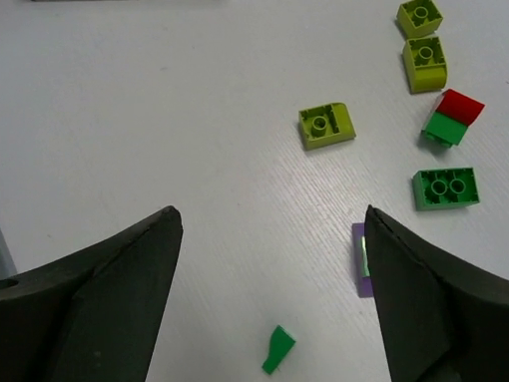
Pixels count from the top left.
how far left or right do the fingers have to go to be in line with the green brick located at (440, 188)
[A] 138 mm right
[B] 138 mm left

[A] 138 mm right

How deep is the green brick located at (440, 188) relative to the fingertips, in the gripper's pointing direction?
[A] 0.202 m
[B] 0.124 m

[B] 0.124 m

